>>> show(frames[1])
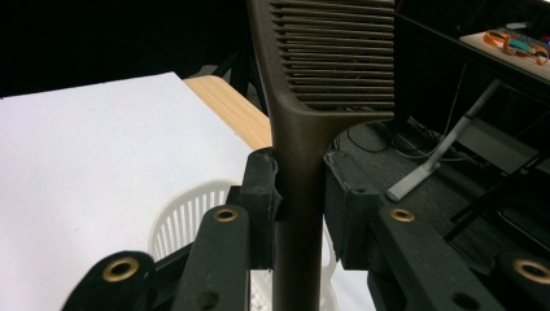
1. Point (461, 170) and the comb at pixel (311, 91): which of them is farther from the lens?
point (461, 170)
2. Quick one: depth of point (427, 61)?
127.4 centimeters
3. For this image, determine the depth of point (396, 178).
145.2 centimeters
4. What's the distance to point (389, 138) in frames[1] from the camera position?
168.6 centimeters
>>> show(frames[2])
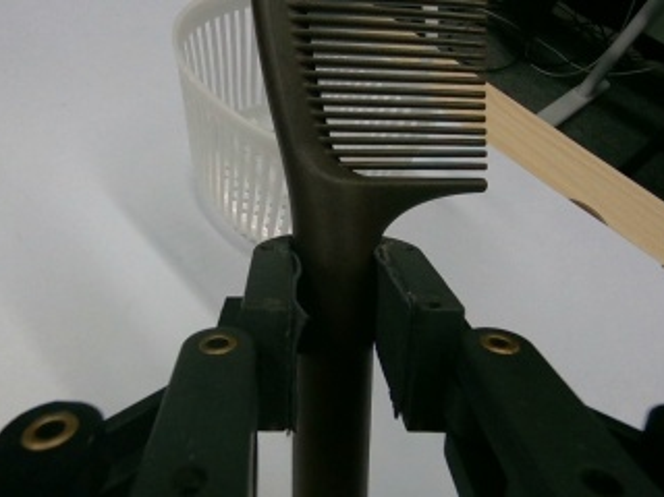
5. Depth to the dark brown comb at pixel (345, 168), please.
8.8 centimeters
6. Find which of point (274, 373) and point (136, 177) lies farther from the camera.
point (136, 177)
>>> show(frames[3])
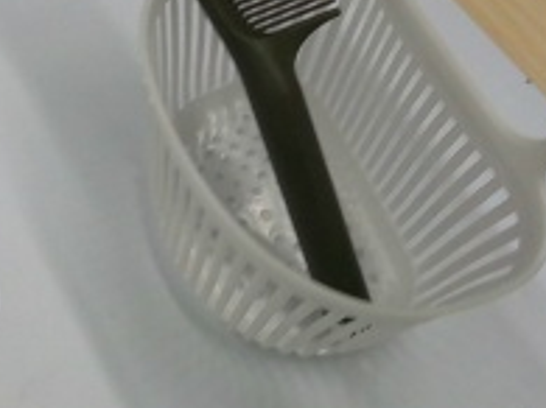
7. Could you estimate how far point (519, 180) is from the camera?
17.8 centimeters
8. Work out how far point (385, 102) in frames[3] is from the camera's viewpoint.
22.8 centimeters
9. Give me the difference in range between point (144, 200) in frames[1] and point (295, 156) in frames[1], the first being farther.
21.9 centimeters
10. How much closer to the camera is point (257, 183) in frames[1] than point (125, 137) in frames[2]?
21.3 centimeters
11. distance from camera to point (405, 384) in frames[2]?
7.7 centimeters
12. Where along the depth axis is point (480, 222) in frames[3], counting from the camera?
19.3 centimeters
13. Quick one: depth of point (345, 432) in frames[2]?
9.6 centimeters
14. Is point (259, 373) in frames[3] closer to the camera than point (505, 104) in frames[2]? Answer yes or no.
yes
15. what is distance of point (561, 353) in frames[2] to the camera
26.6 centimeters
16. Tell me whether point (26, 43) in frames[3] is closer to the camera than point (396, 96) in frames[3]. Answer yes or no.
no
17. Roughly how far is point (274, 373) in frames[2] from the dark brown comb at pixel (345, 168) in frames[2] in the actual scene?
4.1 centimeters
